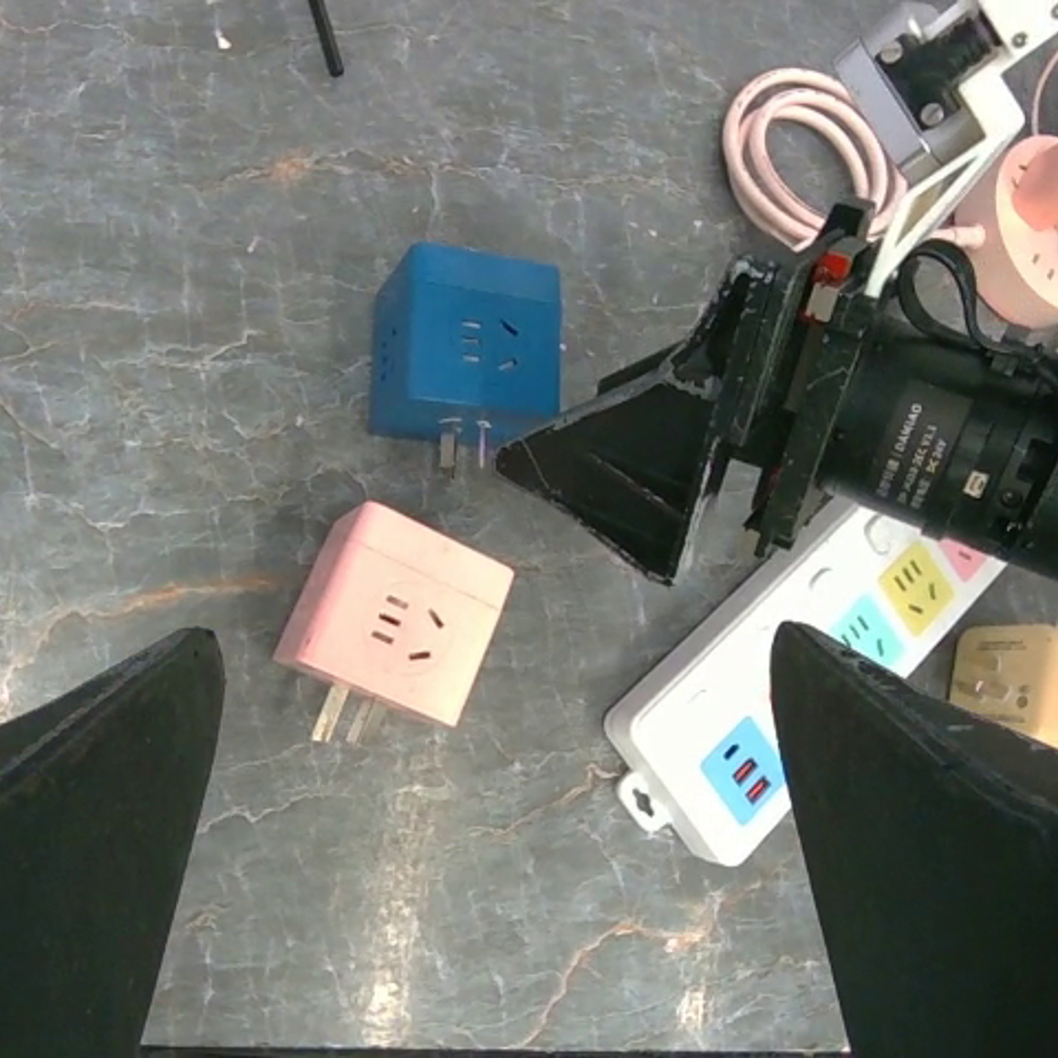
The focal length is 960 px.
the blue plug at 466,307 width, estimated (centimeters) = 7.1
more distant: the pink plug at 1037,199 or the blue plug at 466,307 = pink plug
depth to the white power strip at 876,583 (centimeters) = 43.1
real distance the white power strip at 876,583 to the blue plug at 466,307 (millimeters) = 228
